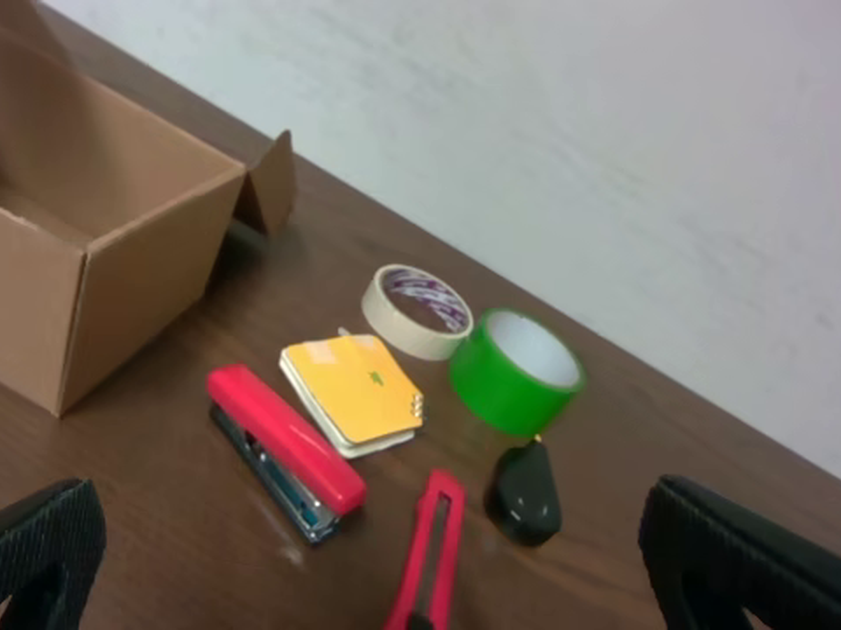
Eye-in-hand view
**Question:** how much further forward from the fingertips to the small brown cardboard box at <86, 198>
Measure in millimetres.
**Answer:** 294

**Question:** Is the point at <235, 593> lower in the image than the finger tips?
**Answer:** yes

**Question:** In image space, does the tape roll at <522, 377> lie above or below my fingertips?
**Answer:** above

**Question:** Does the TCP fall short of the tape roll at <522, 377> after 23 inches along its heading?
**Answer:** no

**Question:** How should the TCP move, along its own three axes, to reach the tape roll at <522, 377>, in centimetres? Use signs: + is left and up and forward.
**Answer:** (-10.2, -12.7, 25.9)

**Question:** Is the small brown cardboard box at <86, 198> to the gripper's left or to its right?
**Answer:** left

